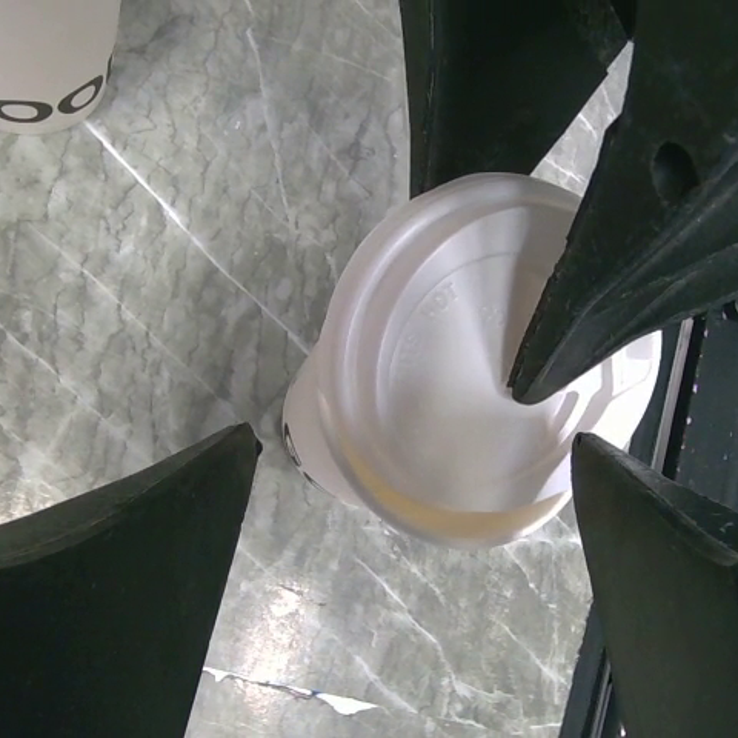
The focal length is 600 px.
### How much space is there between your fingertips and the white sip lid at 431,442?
Close to 0.8 centimetres.

